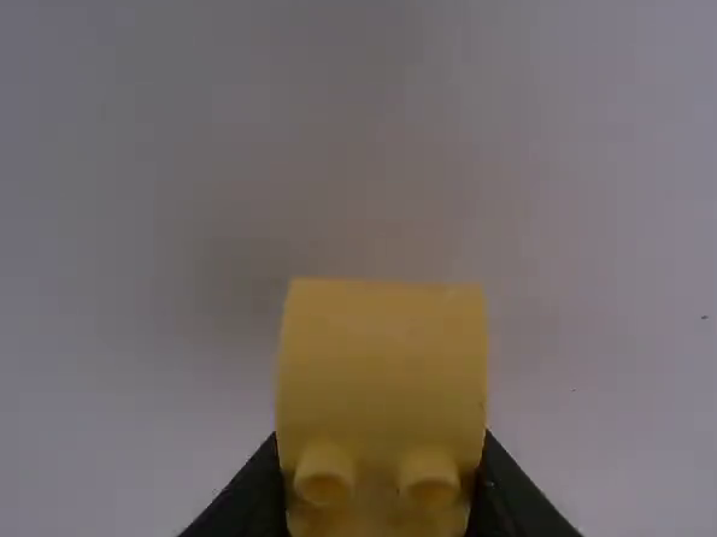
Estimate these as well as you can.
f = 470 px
Of point (x=641, y=512) and point (x=697, y=223), the lower depth value goes to point (x=697, y=223).
Of point (x=331, y=456) and point (x=281, y=204), the lower depth value goes to point (x=331, y=456).
Of point (x=474, y=296) and point (x=512, y=216), the lower depth value goes to point (x=474, y=296).
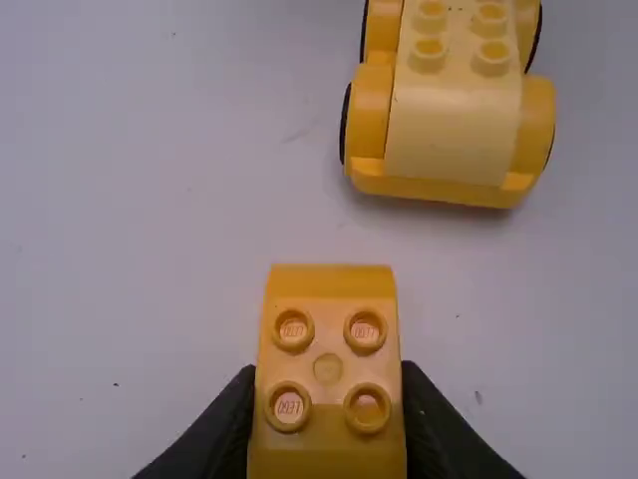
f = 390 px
Of point (x=614, y=40) and point (x=481, y=259), the lower depth value goes to point (x=481, y=259).
Of point (x=104, y=174) and point (x=470, y=434), the lower depth value goes to point (x=470, y=434).
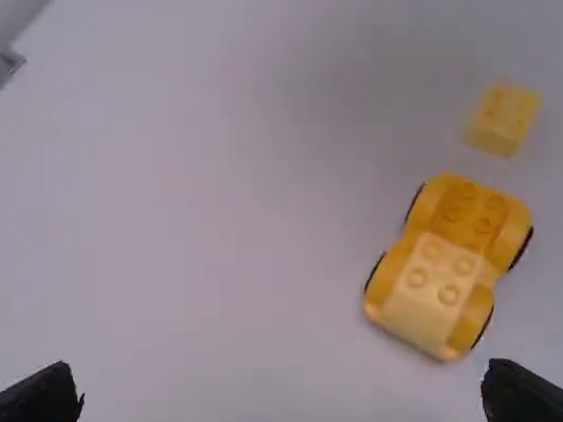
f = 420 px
Of point (x=142, y=398) and point (x=308, y=94), the lower depth value goes to point (x=142, y=398).
Of point (x=213, y=215) and point (x=339, y=351), the lower depth value goes to point (x=339, y=351).
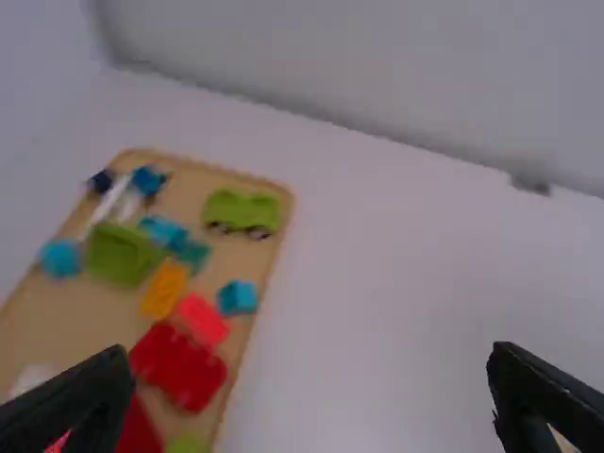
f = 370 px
Of point (x=509, y=232) and point (x=509, y=354), the lower depth value goes to point (x=509, y=354).
